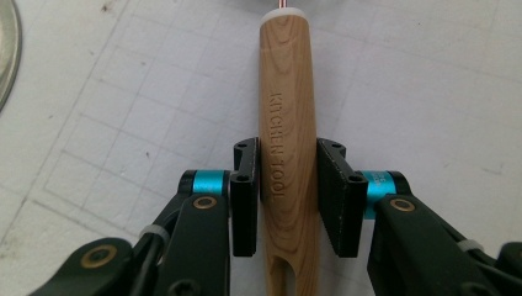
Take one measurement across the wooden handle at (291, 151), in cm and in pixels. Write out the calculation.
True size ≈ 1.8 cm
Edge pixels: (262, 153), (316, 151)
Size in pixels = sqrt((316 - 262)^2 + (153 - 151)^2) = 54 px
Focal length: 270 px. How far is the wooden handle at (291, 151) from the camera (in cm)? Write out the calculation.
Depth = focal length * true size / size in pixels = 270 * 1.8 / 54 = 9.0 cm
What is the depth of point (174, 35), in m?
0.138
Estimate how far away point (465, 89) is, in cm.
11.4
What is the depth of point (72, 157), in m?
0.129
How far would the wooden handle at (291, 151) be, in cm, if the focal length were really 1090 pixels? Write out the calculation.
Depth = focal length * true size / size in pixels = 1090 * 1.8 / 54 = 36.3 cm
